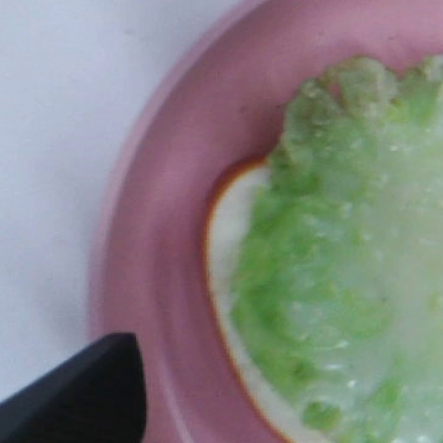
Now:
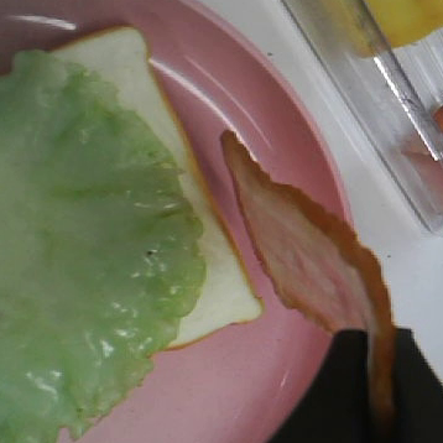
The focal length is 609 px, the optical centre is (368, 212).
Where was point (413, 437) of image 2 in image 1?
on the gripper
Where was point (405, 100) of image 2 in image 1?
out of view
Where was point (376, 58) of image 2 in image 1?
out of view
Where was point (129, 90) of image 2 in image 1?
out of view
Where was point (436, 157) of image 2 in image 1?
out of view
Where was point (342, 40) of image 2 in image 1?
out of view
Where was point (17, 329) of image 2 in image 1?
out of view
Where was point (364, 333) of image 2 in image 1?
on the gripper
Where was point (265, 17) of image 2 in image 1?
out of view
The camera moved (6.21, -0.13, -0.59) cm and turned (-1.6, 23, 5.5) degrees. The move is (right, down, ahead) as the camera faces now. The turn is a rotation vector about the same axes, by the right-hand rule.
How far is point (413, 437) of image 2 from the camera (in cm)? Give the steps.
Match in image 1: it moves with the camera, so can't triangulate
Depth ≈ 8.0 cm
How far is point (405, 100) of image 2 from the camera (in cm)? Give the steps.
Match in image 1: out of view, so can't triangulate
Depth ≈ 23.2 cm
